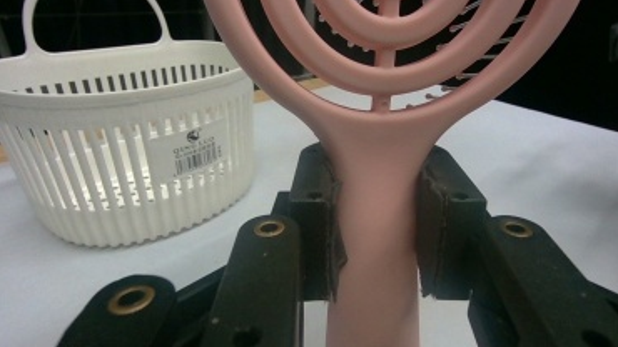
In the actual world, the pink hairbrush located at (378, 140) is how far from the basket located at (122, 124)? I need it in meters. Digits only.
0.155
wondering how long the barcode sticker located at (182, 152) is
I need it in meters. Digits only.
0.044
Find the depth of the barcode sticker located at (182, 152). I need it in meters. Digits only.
0.211
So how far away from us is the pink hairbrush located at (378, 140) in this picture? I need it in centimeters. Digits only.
8.5
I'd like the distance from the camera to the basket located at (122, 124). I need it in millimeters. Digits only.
184
